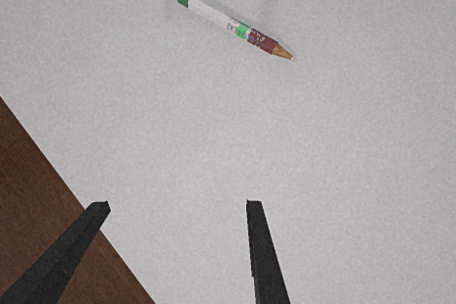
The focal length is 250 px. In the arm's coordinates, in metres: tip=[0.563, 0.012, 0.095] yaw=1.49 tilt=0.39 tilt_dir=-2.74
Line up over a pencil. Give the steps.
Pencil: at (232, 25)
Spot straight below the gripper: (226, 165)
Gap right in the image: about 0.008 m
Gap up in the image: about 0.117 m
Image right, in the arm's axes = (cos(yaw), sin(yaw)) = (cos(1.49), sin(1.49)) = (0.081, 0.997)
Image up, in the arm's axes = (-sin(yaw), cos(yaw)) = (-0.997, 0.081)
Move = gap right * image right + gap up * image up = 0.008 * (0.081, 0.997) + 0.117 * (-0.997, 0.081) = (-0.116, 0.017) m
Goal = tip + move = (0.563, 0.012) + (-0.116, 0.017) = (0.447, 0.029) m
Distance to move = sqrt((-0.116)^2 + 0.017^2) = 0.117 m
Already lined up (within 0.02 m)? 0.117 >= 0.02, so no
